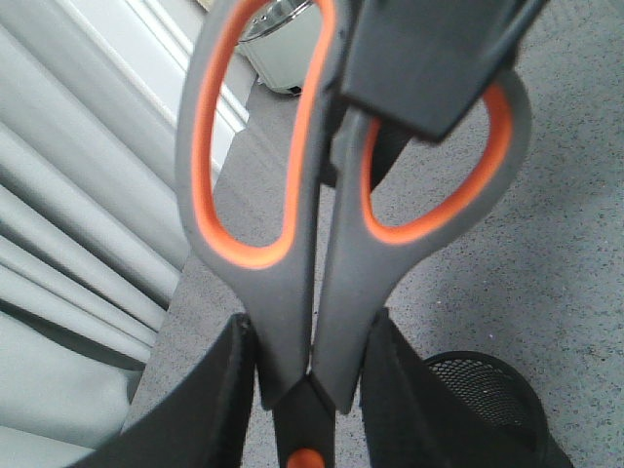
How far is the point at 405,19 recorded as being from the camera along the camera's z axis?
3.06 inches

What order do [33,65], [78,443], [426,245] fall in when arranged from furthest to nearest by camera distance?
[33,65] → [78,443] → [426,245]

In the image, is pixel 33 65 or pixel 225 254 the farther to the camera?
pixel 33 65

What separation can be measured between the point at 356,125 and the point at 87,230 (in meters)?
0.568

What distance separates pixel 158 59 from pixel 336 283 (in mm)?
758

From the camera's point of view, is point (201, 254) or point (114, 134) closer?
point (201, 254)

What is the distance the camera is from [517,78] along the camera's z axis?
0.094 metres

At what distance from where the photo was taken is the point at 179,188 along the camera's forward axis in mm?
98

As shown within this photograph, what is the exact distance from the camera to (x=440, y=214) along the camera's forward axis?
98 mm

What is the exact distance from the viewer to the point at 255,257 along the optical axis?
0.323 feet

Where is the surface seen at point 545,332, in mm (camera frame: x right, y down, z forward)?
(171, 87, 356)

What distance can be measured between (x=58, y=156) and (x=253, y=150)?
32.0 cm

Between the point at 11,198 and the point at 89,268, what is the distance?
0.115m

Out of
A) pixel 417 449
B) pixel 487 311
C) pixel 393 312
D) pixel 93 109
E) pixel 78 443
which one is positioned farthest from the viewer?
pixel 93 109

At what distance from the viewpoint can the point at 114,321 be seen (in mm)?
592

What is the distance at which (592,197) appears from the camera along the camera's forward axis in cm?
41.1

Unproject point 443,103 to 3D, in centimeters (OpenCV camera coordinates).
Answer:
(2.2, -1.9, 8.1)

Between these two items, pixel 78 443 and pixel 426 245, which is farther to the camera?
pixel 78 443

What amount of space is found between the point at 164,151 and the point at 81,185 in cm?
17.0

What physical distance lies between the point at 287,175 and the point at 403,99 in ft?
2.088

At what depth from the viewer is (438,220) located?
0.098m

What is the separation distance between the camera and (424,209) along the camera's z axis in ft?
1.681

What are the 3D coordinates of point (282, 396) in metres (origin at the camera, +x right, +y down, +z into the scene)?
(-0.007, 0.041, 0.108)
